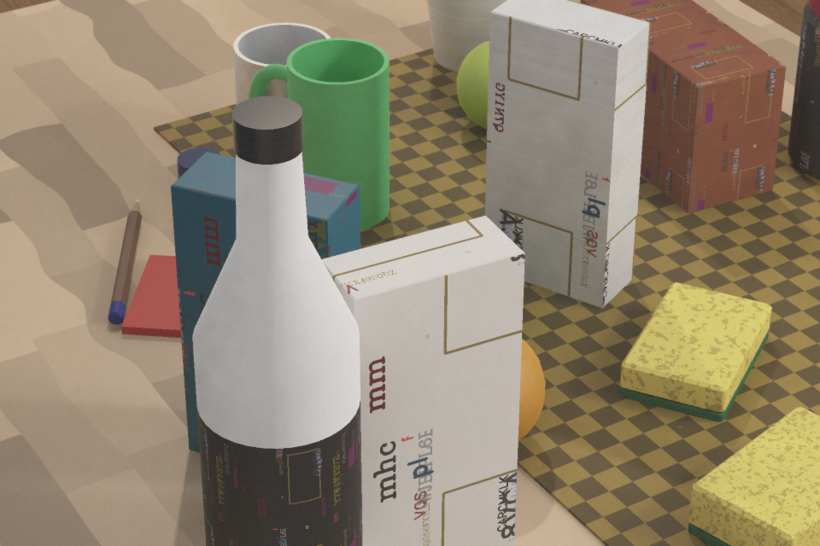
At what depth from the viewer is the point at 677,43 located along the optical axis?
55.31 inches

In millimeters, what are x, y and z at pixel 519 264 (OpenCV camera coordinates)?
(53, -4, 1022)

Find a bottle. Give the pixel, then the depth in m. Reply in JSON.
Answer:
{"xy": [277, 361], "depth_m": 0.926}

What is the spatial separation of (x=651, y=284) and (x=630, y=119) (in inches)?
4.96

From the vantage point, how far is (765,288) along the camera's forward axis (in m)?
1.329

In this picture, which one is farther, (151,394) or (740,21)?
(740,21)

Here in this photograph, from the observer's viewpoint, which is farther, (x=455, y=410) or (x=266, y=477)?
(x=455, y=410)

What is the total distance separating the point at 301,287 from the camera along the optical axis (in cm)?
92.5

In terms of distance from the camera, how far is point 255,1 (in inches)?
66.35

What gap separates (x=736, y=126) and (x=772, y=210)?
66mm

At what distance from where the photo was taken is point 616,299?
1319 mm

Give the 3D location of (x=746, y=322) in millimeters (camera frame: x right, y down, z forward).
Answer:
(200, 30, 1253)

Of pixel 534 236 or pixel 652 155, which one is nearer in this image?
pixel 534 236

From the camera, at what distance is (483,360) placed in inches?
41.05

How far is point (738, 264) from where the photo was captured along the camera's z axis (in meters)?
1.352

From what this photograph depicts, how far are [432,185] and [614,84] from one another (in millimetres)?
241

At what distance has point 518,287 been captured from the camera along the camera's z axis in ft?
3.378

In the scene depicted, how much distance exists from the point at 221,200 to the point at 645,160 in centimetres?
43.7
